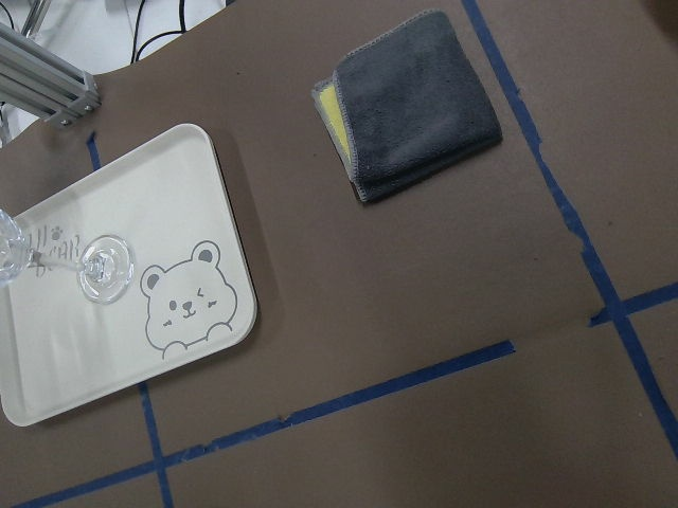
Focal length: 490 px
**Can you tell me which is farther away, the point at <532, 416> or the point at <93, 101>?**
the point at <93, 101>

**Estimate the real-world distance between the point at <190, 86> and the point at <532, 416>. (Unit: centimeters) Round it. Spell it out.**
forty-three centimetres

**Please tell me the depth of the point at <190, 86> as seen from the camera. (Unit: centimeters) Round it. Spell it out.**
fifty centimetres

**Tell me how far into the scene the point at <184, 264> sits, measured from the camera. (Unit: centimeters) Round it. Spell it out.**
forty-six centimetres

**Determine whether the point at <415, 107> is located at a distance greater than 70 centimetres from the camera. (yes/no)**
no

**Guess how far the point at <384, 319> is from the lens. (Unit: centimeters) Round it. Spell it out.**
thirty-nine centimetres

